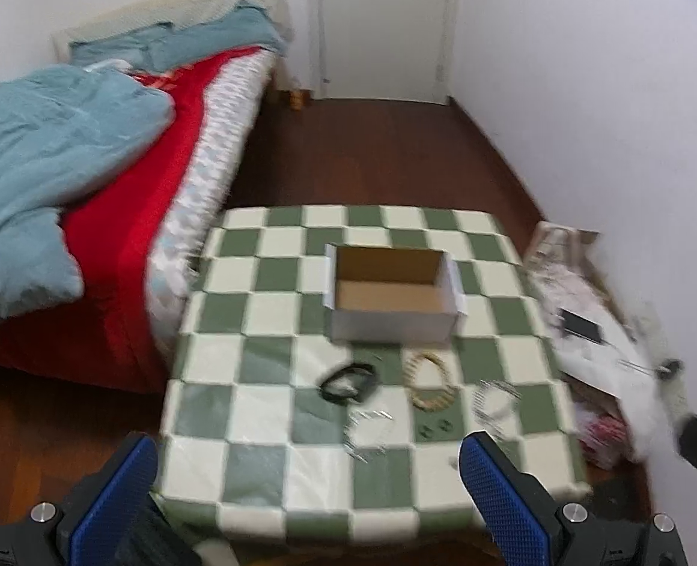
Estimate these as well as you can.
The point at (74, 349) lies at roughly 59.2 centimetres from the camera.
The point at (415, 156) lies at roughly 177.2 centimetres from the camera.
The point at (187, 472) lies at roughly 36.3 centimetres from the camera.
The point at (491, 135) lies at roughly 180.1 centimetres from the camera.
